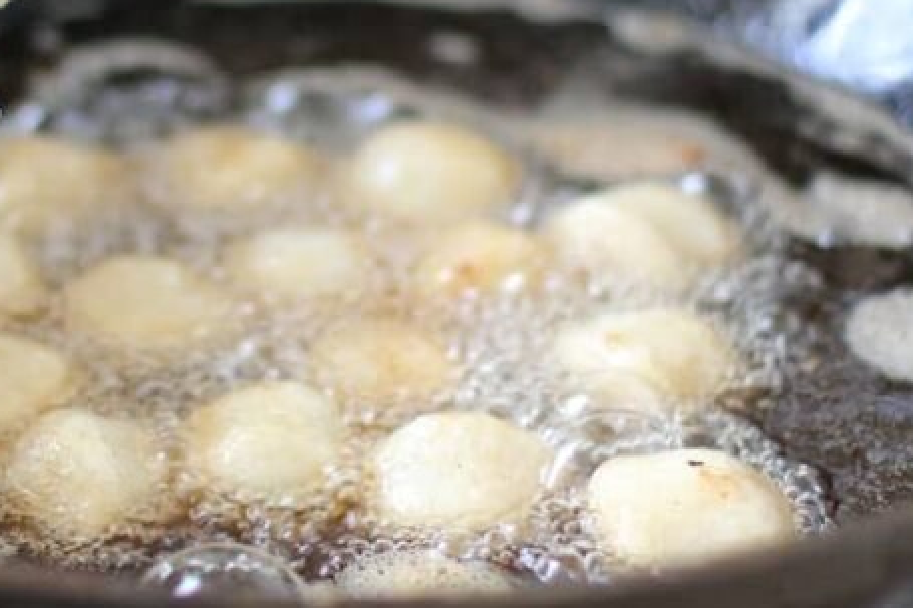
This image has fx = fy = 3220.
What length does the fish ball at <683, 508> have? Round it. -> 4 cm
